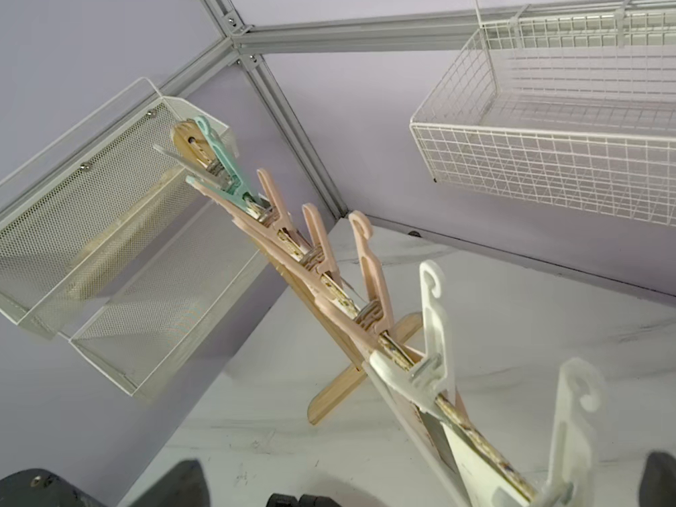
Camera-to-point at column 638, row 340 range?
[A] 0.170 metres
[B] 0.997 metres
[C] 0.307 metres
[D] 0.553 metres
Answer:
[D]
Camera-to-point at column 664, row 128 range?
[A] 1.802 metres
[B] 0.405 metres
[C] 0.854 metres
[D] 3.803 metres
Answer:
[B]
Camera-to-point at column 186, row 39 range?
[A] 1.397 metres
[B] 4.813 metres
[C] 2.593 metres
[D] 0.752 metres
Answer:
[D]
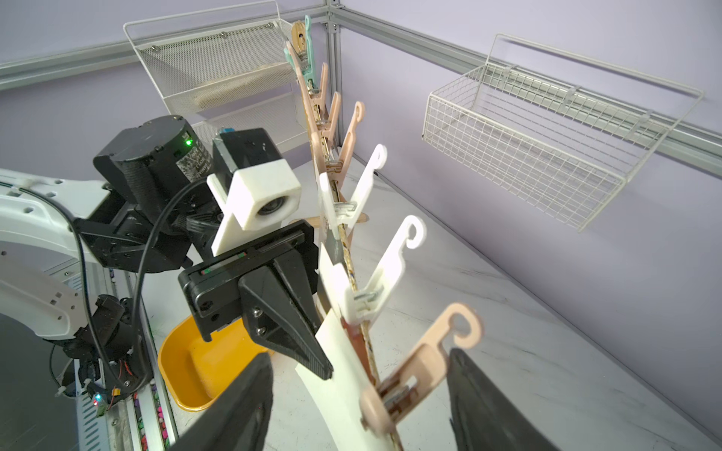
Camera-to-point at column 502, row 315 range?
[A] 0.569 metres
[B] 1.037 metres
[C] 1.889 metres
[D] 3.443 metres
Answer:
[A]
Camera-to-point at column 599, row 258 range?
[A] 0.271 metres
[B] 0.469 metres
[C] 0.156 metres
[D] 0.090 metres
Answer:
[B]
Camera-to-point at column 196, row 426 range?
[A] 0.128 metres
[B] 0.063 metres
Answer:
[B]
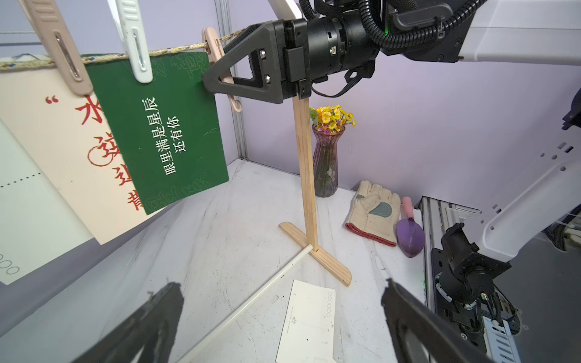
Camera-to-point at column 250, row 182 range?
[A] 0.758 metres
[B] 0.388 metres
Answer:
[A]
Camera-to-point at column 408, row 194 range?
[A] 0.393 metres
[B] 1.240 metres
[C] 2.201 metres
[D] 0.698 metres
Answer:
[D]
Camera-to-point at column 245, row 135 range?
[A] 0.340 metres
[B] 0.554 metres
[C] 1.471 metres
[D] 0.903 metres
Answer:
[D]
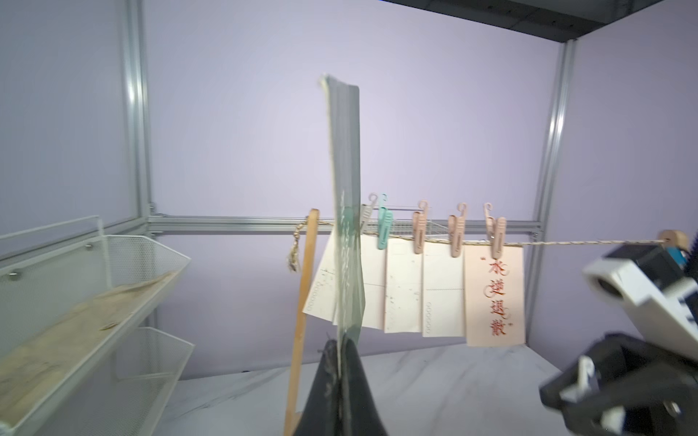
Camera-to-point at column 219, row 44 range?
[A] 0.205 metres
[B] 0.287 metres
[C] 0.403 metres
[D] 0.566 metres
Answer:
[D]
Camera-to-point at column 127, row 137 range?
[A] 0.530 metres
[B] 0.834 metres
Answer:
[A]
Camera-to-point at column 580, row 125 range?
[A] 0.750 metres
[B] 1.254 metres
Answer:
[A]
